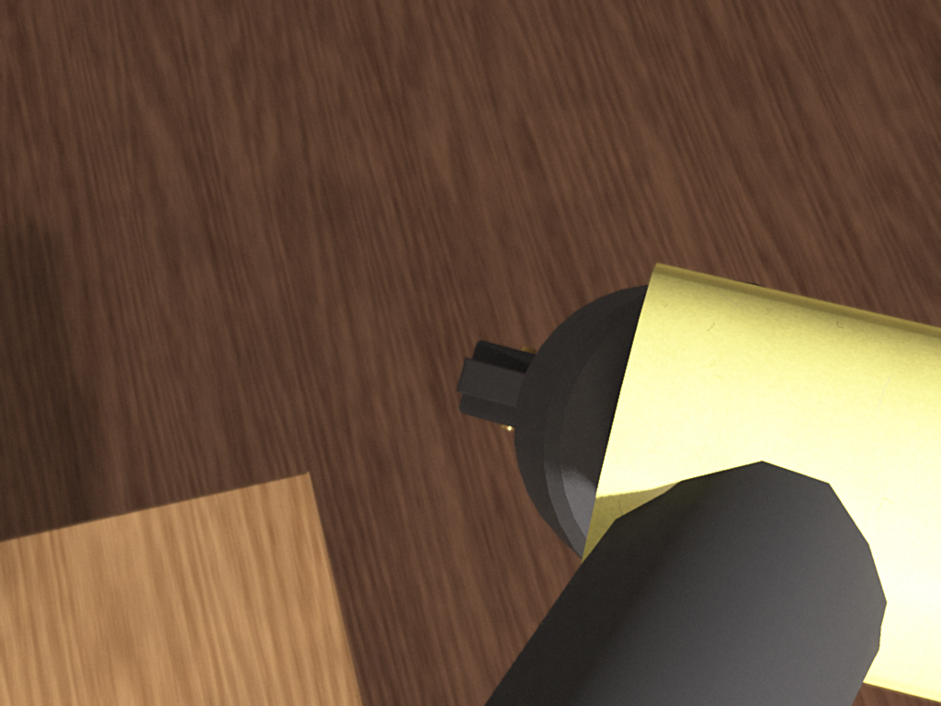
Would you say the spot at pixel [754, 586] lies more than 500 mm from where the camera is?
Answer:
no
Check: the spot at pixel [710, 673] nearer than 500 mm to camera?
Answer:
yes
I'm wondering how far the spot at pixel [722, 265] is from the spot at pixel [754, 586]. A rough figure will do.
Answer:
1759 mm
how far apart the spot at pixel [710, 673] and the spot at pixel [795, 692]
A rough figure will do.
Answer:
15 mm
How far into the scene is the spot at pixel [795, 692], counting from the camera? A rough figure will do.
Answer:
249 mm
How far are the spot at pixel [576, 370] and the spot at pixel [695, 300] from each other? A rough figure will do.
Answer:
84 mm
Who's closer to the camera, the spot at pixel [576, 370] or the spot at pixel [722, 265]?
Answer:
the spot at pixel [576, 370]
